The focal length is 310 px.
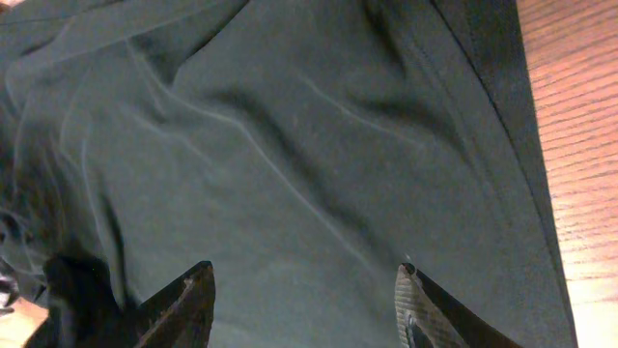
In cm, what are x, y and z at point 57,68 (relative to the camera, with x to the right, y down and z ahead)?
(-21.4, -9.0, 26.7)

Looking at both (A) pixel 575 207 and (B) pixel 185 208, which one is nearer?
(A) pixel 575 207

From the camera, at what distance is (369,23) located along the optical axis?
0.16 m

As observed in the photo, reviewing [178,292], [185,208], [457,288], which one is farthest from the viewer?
[185,208]

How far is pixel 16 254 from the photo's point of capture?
1.442 feet

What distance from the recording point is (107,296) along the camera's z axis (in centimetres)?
37.2

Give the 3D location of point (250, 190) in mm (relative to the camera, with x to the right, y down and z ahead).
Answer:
(-41, 13, 230)

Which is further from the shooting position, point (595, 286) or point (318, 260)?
point (318, 260)

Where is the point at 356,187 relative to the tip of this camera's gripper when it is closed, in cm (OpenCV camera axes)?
(3.2, -2.6, 10.0)

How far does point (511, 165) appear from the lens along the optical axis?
0.16 meters

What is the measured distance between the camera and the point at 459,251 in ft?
0.60

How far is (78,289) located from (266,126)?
0.33 meters

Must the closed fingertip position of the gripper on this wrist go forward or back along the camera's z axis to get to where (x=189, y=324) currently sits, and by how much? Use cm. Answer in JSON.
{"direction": "back", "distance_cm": 1.8}

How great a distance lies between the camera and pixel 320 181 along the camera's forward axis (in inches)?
8.04

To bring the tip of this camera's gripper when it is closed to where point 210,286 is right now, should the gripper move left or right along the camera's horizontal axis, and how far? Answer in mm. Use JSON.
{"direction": "left", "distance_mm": 28}

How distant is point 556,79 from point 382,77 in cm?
7.7

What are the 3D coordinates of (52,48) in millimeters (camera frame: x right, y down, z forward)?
(-213, -104, 261)

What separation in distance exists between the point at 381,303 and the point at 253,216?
0.11m

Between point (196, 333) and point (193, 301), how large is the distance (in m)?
0.01

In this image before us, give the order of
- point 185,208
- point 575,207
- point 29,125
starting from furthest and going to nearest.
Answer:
point 29,125
point 185,208
point 575,207

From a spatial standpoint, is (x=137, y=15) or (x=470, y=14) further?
(x=137, y=15)

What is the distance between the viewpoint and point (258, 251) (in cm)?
24.9

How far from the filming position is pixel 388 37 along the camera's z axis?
6.25 inches

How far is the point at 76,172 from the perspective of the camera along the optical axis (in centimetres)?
31.1

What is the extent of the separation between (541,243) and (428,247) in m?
0.06

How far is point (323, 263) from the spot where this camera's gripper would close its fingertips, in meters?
0.14

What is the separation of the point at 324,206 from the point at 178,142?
125mm
